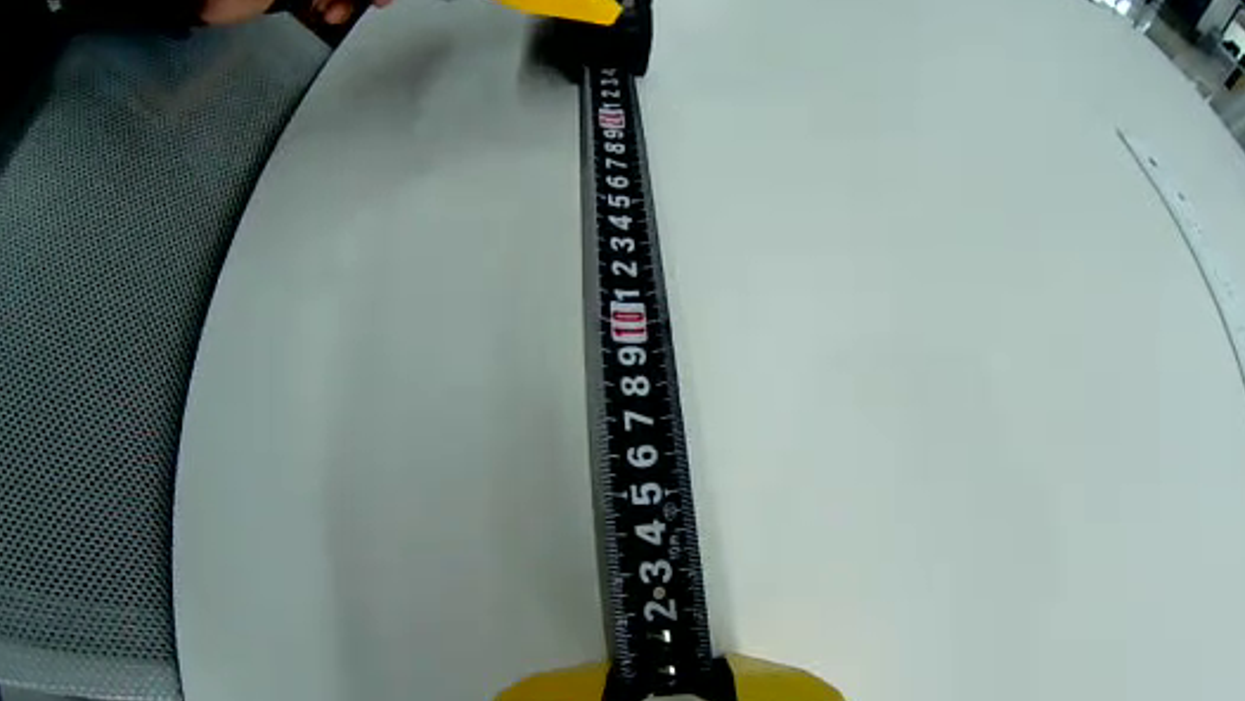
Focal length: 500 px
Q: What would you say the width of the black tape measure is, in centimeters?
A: That'd be about 2.3 centimetres.
